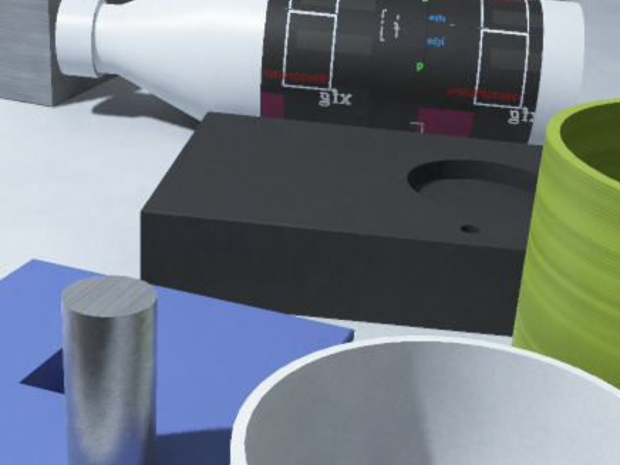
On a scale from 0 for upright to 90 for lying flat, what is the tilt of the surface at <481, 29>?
46°.
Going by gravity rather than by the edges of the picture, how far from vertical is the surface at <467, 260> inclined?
0°.
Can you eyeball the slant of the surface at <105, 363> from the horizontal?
90°.
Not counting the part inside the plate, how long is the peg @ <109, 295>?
3.4 centimetres.
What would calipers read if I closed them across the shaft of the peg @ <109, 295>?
1.6 centimetres.
